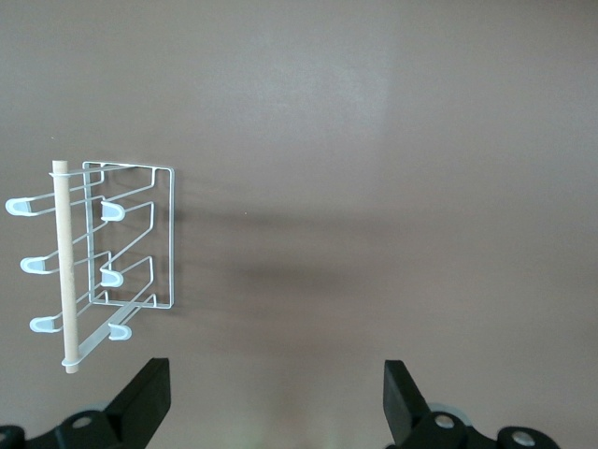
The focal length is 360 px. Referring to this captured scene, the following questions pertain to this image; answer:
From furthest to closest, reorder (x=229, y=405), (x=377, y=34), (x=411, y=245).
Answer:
(x=229, y=405) > (x=411, y=245) > (x=377, y=34)

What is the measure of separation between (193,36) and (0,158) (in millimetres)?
345

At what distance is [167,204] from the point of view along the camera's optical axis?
21.89 inches

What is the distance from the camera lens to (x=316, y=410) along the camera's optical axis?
64.8 cm

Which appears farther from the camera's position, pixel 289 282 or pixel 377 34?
pixel 289 282

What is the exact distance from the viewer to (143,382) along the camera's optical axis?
5.04 inches

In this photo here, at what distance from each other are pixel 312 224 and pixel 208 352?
286 millimetres

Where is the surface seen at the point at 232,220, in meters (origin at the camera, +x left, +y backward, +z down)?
(0.108, -0.564, -0.013)

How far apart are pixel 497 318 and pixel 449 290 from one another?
0.10 m

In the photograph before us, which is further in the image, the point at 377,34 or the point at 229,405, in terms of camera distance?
the point at 229,405

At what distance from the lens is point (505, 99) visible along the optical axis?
1.717ft

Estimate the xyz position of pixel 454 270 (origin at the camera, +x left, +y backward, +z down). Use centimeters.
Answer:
(-24.8, -58.7, 6.9)

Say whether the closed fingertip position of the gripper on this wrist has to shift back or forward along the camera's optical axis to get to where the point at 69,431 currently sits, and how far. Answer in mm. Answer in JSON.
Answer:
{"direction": "back", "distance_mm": 64}

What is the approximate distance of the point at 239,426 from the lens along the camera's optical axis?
0.66 metres

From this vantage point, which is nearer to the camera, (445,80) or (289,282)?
(445,80)

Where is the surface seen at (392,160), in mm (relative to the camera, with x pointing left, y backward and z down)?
(-137, -543, -102)

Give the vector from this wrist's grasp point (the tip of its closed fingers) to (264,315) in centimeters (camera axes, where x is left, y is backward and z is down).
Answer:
(5.1, -43.9, 8.3)

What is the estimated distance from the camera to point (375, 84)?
20.37 inches

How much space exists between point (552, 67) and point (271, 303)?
0.55m

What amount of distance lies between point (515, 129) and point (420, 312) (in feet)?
1.05

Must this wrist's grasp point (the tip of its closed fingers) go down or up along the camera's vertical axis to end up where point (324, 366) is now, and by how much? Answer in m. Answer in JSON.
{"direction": "down", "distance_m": 0.176}

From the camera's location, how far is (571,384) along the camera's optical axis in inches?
25.16

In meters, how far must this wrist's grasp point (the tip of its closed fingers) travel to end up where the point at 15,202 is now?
0.40

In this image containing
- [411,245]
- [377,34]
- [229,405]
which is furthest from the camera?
[229,405]

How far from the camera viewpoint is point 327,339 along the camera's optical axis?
61.4cm

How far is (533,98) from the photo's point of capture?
523 millimetres

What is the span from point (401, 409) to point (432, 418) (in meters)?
0.02
